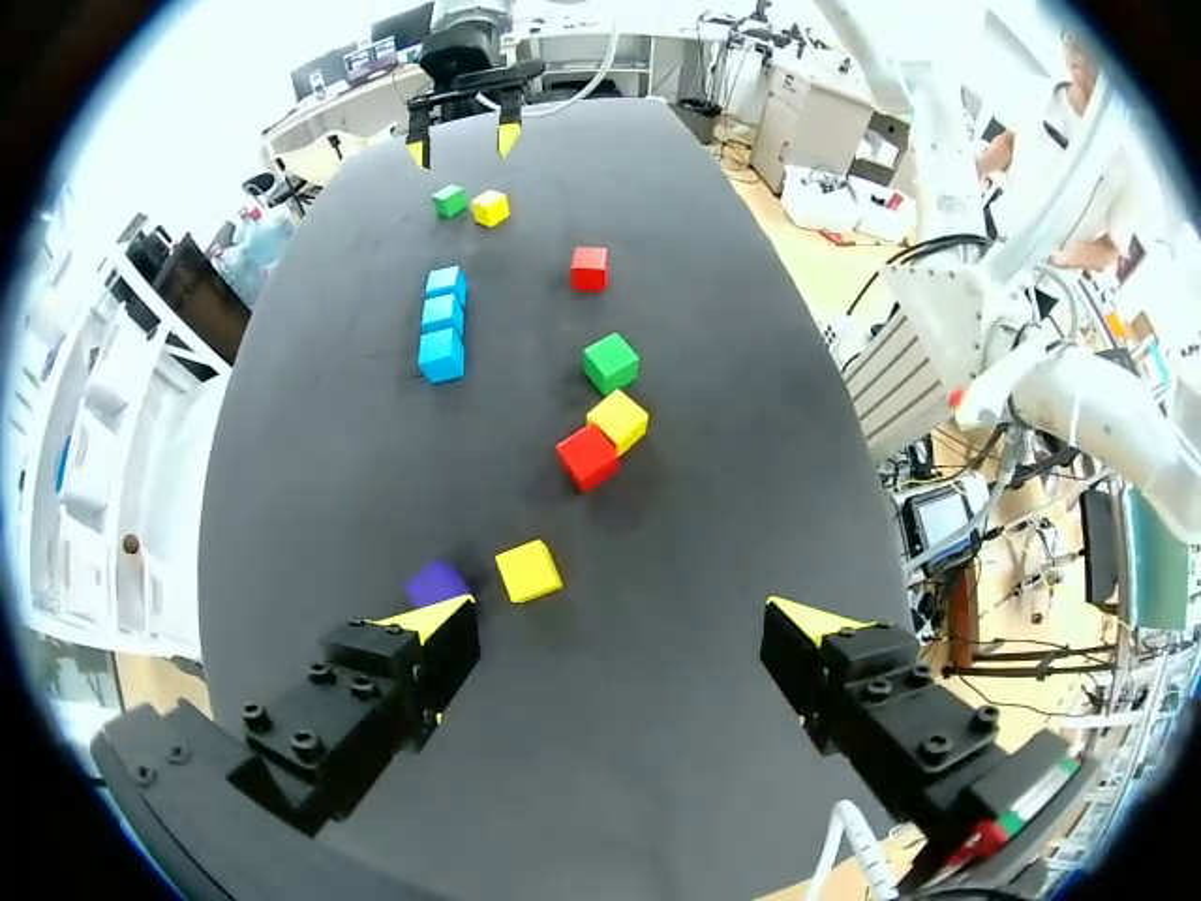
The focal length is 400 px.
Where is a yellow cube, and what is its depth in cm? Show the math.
Location: (528, 567)
Endpoints: (518, 546), (538, 597)
Size in the image = sqrt((538 - 518)^2 + (597 - 546)^2) = 55 px
Real size: about 3.3 cm
Depth = focal length * real size / size in the image = 400 * 3.3 / 55 = 24.0 cm
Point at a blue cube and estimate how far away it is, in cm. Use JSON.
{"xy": [440, 351], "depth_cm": 27.9}
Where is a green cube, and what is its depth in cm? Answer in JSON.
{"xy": [610, 361], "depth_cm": 28.0}
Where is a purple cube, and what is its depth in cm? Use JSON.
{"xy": [440, 582], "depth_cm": 22.1}
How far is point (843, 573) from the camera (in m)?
0.256
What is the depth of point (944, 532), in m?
0.675
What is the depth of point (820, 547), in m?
0.263
